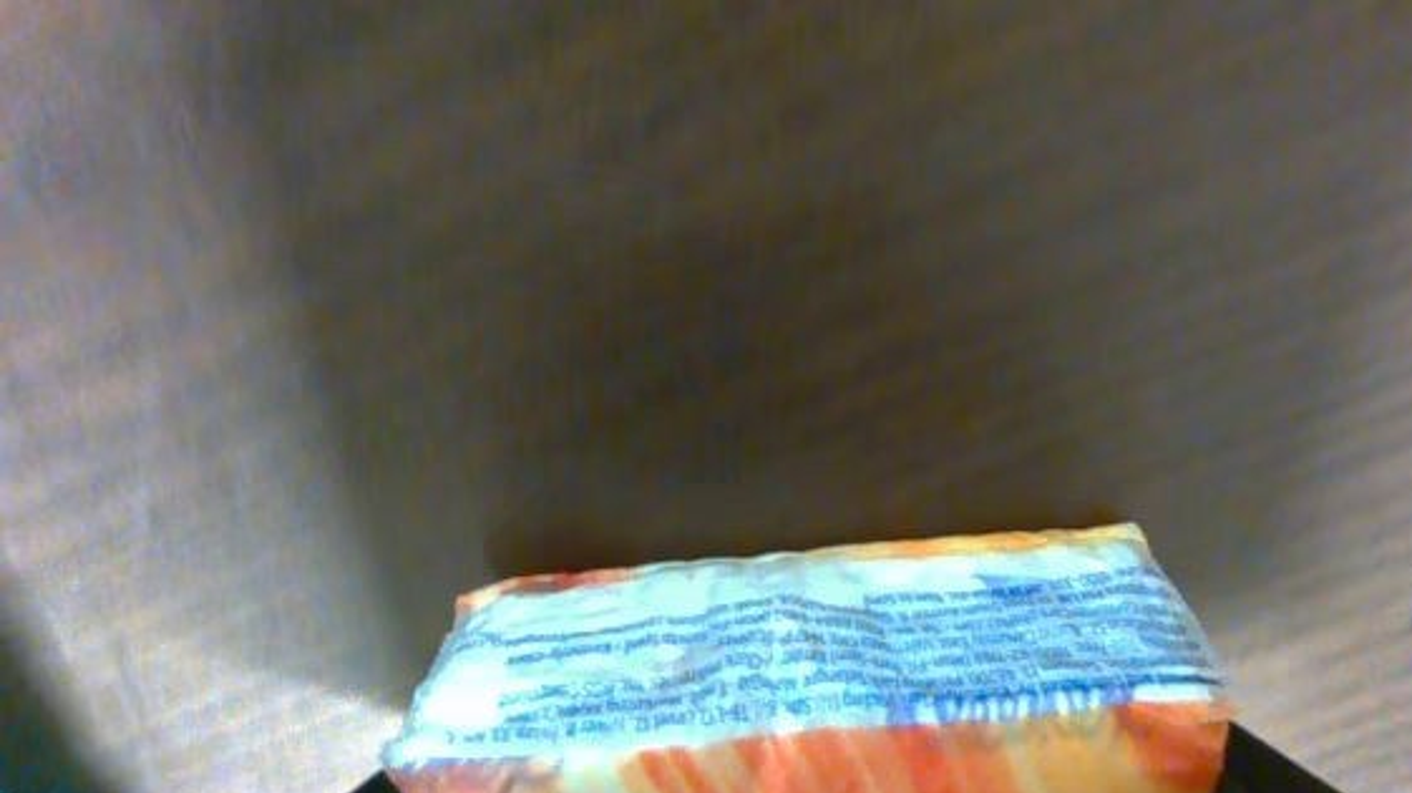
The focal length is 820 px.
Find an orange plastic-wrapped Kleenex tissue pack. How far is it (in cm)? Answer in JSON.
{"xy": [909, 721], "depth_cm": 6.7}
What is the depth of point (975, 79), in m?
0.071
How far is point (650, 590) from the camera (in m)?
0.083
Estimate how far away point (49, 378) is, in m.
0.078
